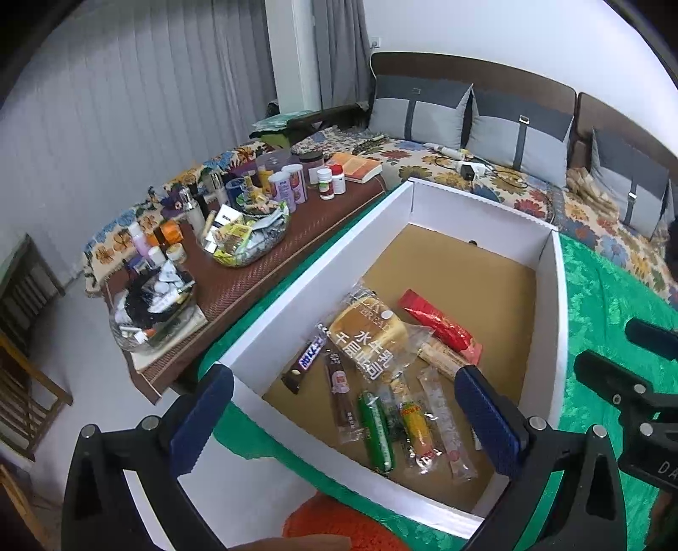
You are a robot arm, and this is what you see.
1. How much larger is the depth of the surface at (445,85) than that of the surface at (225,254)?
Approximately 432 mm
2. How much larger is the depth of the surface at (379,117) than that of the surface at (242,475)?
Approximately 423 mm
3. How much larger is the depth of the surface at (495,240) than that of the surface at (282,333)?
Approximately 152 mm
